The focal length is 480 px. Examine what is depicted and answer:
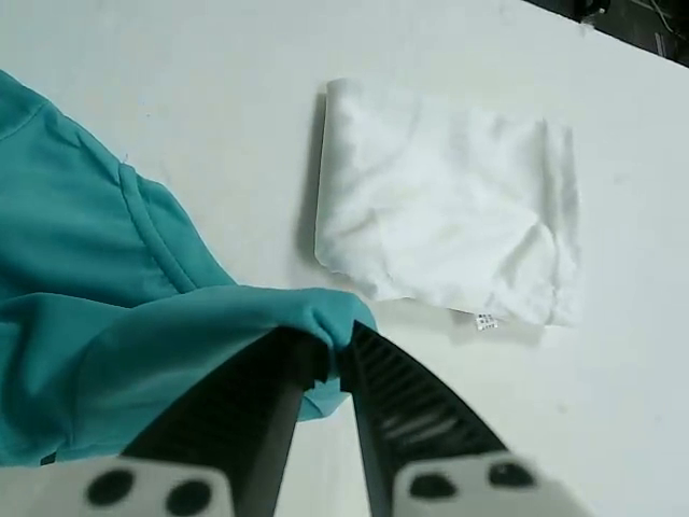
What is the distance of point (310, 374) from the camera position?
123 millimetres

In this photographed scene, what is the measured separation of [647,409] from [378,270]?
0.641 feet

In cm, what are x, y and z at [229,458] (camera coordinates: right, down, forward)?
(-2.1, 3.4, 8.2)

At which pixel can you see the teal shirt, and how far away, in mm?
[98,324], 194 mm

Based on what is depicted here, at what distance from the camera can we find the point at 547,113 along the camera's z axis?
350mm

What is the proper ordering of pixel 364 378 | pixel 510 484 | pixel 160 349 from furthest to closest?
1. pixel 160 349
2. pixel 364 378
3. pixel 510 484

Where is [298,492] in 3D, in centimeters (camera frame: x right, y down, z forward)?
(-2.6, 10.6, 22.2)

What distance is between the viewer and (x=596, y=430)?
0.917 ft

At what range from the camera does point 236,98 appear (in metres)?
0.277

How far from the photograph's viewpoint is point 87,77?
0.254m

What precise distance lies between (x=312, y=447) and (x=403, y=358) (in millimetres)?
136

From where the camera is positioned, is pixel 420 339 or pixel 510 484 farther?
pixel 420 339

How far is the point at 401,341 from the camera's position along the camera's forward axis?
0.260 metres

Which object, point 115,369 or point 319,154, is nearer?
point 115,369

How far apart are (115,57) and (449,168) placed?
0.636ft

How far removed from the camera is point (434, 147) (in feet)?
0.948

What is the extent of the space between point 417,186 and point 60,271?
180mm

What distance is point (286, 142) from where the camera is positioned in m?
0.278
